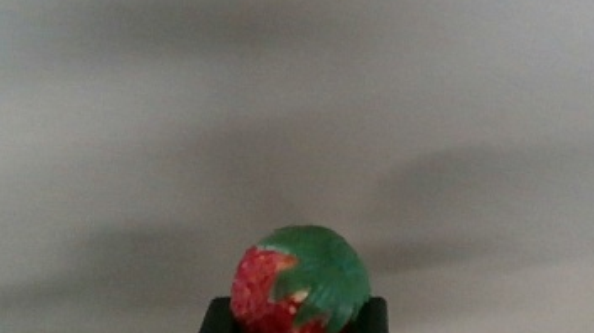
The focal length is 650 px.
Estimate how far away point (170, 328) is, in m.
0.208
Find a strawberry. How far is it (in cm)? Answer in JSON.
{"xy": [300, 286], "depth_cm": 14.1}
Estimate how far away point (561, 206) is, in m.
0.197
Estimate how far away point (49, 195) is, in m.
0.198
